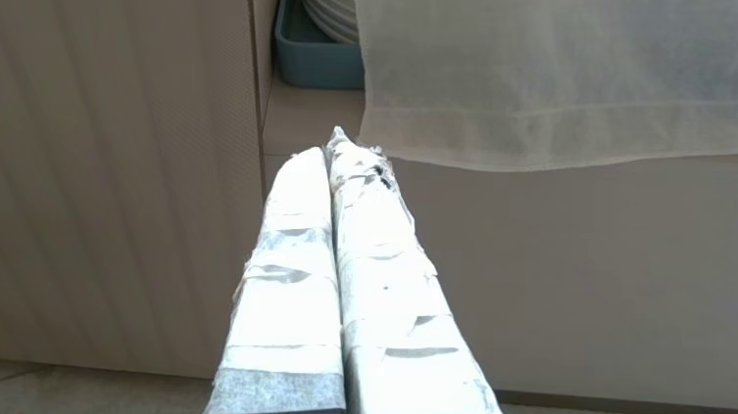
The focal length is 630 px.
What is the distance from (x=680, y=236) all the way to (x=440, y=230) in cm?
17.7

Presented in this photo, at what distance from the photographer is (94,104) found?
15.85 inches

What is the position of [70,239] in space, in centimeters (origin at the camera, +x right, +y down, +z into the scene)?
(-25.9, 2.9, 51.5)

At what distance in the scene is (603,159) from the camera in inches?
17.47

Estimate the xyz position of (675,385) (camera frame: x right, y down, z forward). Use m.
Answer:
(0.310, 0.184, 0.696)

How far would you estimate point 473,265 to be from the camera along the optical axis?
54.5cm

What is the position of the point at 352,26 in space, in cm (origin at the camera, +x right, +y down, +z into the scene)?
(-1.4, -13.0, 45.9)

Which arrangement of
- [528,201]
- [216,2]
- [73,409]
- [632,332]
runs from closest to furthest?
1. [216,2]
2. [528,201]
3. [632,332]
4. [73,409]

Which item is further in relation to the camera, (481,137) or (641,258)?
(641,258)

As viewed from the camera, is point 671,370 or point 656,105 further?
point 671,370

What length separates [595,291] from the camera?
22.42 inches

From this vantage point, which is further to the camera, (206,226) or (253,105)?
(206,226)

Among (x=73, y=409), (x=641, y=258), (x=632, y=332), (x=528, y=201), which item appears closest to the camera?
(x=528, y=201)

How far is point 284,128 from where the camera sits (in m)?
0.458

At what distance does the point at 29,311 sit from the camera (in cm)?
60.6

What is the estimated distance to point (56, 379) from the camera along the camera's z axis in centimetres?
72.0

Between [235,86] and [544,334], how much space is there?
39.4cm

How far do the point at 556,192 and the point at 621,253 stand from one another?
9.4 centimetres

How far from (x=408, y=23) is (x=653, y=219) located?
0.234m

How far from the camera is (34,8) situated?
34.8 cm

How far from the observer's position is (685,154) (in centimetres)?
45.3

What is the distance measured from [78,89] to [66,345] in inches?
14.86

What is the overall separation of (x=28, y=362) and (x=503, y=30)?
67.6 cm
